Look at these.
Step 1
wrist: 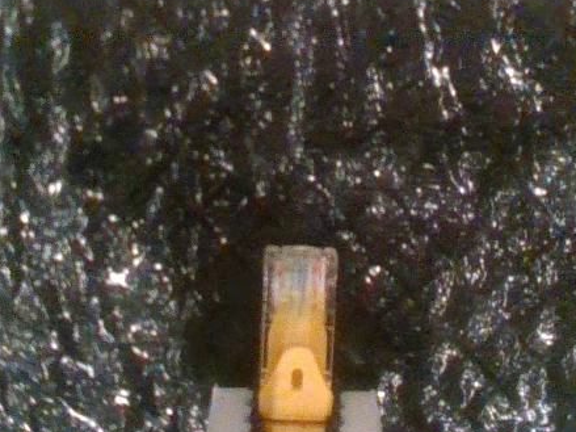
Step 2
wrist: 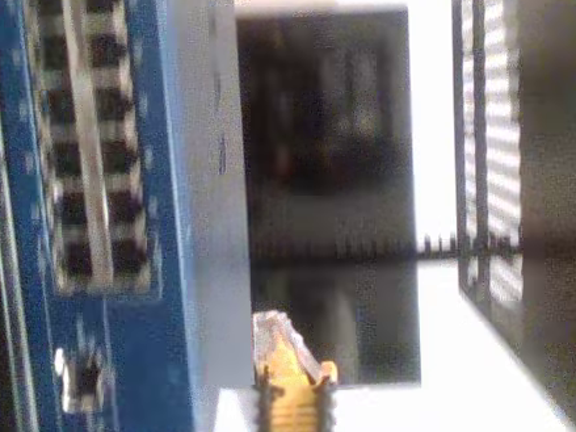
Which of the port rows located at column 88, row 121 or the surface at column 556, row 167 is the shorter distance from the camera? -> the port rows located at column 88, row 121
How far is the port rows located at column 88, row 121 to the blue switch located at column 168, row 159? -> 23 mm
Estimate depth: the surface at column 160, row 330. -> 221 mm
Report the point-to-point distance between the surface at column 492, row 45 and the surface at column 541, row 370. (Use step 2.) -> 188 mm
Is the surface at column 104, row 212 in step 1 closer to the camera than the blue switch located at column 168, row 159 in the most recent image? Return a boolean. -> true
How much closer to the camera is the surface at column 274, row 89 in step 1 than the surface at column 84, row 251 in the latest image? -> 88 mm
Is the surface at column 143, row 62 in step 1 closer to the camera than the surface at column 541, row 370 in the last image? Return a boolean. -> true
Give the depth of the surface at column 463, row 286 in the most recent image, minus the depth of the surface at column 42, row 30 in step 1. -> 433 mm
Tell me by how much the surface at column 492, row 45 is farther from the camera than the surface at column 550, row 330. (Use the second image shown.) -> 74 mm
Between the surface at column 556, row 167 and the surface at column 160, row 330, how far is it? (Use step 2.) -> 227 mm
